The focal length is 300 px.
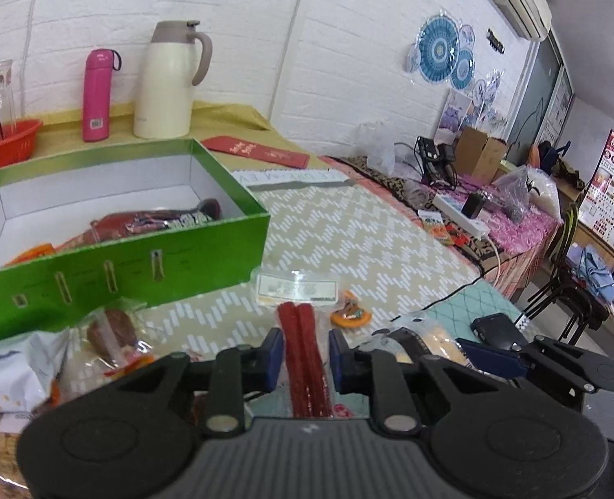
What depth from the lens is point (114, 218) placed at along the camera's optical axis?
245 mm

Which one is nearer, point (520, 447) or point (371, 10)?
point (520, 447)

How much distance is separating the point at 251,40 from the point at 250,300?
0.684m

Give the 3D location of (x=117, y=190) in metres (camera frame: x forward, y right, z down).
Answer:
(0.323, -0.239, -0.076)

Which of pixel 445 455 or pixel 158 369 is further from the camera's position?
pixel 158 369

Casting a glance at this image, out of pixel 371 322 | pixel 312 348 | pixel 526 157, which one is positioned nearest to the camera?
pixel 312 348

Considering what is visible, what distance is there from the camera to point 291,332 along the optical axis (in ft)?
0.491

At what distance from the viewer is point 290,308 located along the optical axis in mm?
157

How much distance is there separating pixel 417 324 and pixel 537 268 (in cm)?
183.6

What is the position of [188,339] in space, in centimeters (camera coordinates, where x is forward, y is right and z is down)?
(20.1, -8.6, 6.5)

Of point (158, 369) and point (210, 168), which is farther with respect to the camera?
point (210, 168)

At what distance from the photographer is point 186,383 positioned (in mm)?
80

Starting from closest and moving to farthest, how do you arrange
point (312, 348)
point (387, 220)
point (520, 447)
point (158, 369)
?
point (520, 447) → point (158, 369) → point (312, 348) → point (387, 220)

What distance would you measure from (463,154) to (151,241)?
4.848 feet

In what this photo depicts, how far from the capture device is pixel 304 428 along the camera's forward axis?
0.185ft

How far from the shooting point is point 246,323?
0.748 feet

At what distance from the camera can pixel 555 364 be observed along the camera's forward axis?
133 mm

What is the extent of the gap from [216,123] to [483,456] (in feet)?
2.524

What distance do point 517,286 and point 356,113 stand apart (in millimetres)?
1003

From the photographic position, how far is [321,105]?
0.856 meters

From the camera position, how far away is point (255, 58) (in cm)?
65.7

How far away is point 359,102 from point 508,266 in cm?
69.7

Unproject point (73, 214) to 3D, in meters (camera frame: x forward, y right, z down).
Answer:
(0.274, -0.272, -0.043)
